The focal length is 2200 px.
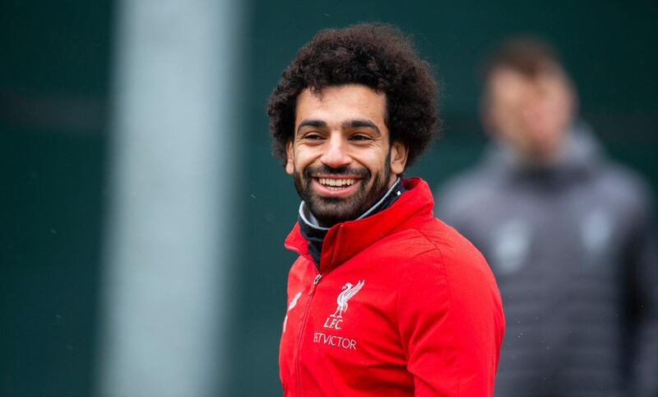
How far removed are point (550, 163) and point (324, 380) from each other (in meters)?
5.56

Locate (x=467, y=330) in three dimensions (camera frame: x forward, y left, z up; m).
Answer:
(5.06, -0.32, -0.30)

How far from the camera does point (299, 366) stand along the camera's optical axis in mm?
5586

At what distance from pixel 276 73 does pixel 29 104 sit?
181 centimetres

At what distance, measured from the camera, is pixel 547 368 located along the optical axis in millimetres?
10094

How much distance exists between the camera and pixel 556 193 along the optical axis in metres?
10.7

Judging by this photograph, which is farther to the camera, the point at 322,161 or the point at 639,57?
the point at 639,57

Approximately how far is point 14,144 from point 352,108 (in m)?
10.7

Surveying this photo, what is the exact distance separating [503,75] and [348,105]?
18.6 feet

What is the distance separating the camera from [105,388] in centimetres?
1572

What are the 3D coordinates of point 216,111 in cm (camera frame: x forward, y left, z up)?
(1593, 81, 63)

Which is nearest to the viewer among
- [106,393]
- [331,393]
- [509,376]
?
[331,393]

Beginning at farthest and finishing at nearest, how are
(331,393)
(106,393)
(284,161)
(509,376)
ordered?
(106,393) → (509,376) → (284,161) → (331,393)

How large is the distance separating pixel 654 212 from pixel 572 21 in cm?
173

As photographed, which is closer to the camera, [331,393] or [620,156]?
[331,393]

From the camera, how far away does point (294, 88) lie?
19.4 feet

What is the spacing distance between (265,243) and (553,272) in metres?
5.93

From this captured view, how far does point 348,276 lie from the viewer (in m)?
5.59

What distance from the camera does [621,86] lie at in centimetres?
1645

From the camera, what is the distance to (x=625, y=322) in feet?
33.9

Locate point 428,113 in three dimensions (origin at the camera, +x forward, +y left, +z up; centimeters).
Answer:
(600, -27, 23)

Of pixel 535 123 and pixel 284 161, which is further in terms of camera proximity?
pixel 535 123

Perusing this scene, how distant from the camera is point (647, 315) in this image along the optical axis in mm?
10281
